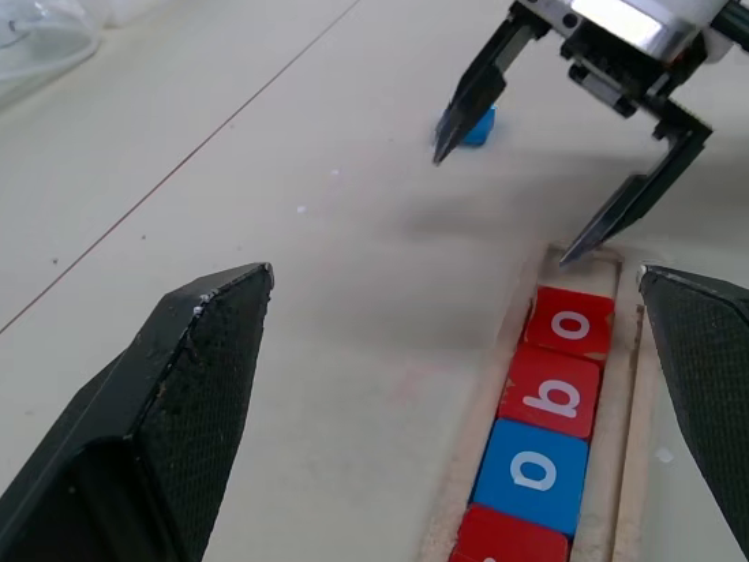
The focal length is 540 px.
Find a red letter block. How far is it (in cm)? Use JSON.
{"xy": [550, 393], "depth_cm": 19.2}
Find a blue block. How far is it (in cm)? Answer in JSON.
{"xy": [532, 472], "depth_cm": 17.2}
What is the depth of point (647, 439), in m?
0.181
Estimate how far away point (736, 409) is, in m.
0.072
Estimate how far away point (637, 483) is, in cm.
17.0
